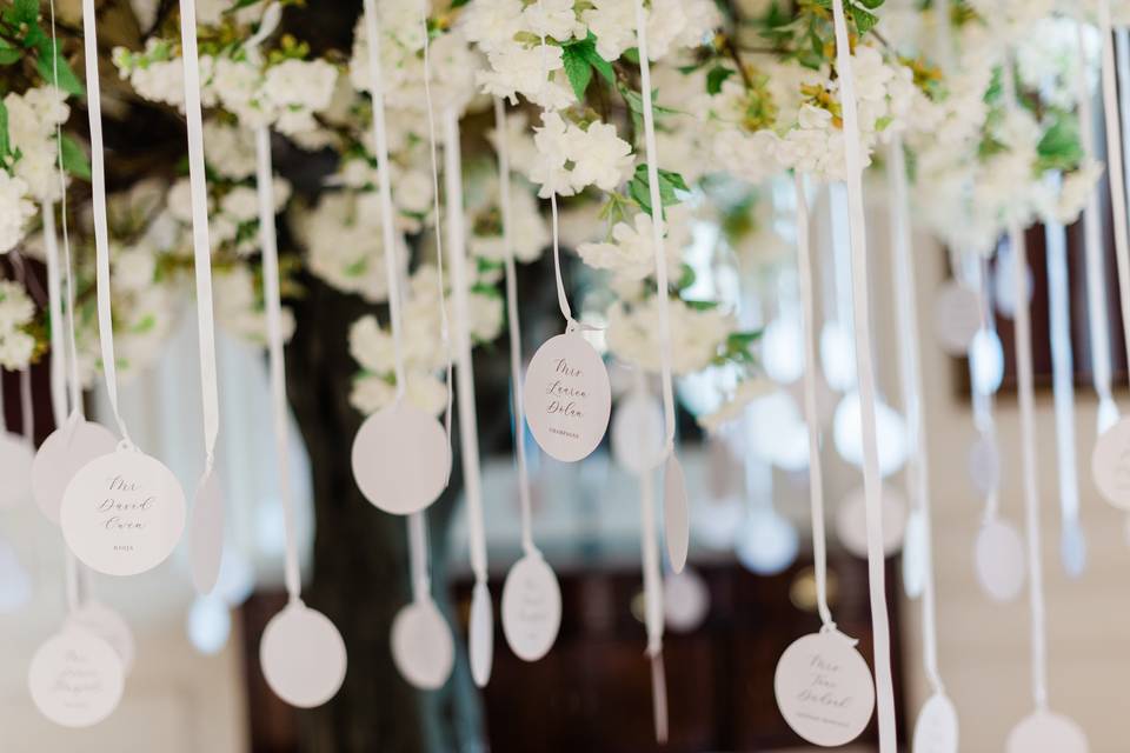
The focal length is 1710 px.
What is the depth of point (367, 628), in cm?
121.1
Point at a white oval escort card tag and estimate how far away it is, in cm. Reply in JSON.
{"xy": [567, 397], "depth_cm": 84.6}
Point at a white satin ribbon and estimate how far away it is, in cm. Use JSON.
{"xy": [1025, 434], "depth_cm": 105.5}
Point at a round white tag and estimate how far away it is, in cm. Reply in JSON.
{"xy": [123, 513], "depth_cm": 83.4}
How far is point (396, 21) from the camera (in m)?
0.943
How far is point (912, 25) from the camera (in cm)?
108.4
